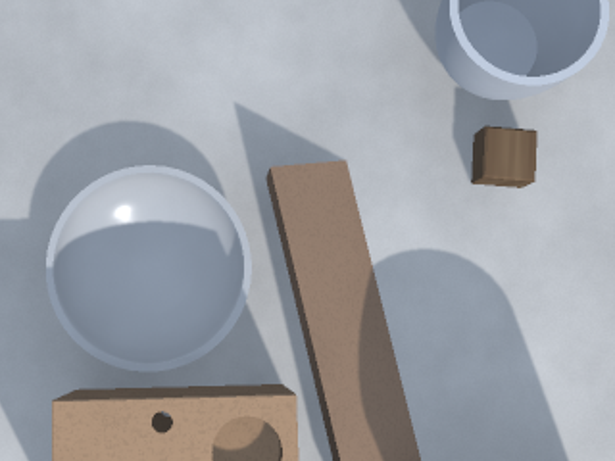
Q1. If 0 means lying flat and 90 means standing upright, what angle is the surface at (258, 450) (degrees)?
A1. 0 degrees

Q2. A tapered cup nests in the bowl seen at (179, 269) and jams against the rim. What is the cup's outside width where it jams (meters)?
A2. 0.084 m

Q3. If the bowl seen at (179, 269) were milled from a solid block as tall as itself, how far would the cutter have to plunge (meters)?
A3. 0.022 m

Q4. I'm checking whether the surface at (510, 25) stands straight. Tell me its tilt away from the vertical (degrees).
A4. 90 degrees

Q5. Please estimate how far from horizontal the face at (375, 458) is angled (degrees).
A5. 43 degrees

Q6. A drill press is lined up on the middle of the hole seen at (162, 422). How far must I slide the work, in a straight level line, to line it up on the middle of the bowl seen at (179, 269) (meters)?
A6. 0.063 m

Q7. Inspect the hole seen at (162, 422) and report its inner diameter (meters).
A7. 0.008 m

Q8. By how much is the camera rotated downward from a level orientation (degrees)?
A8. 83 degrees

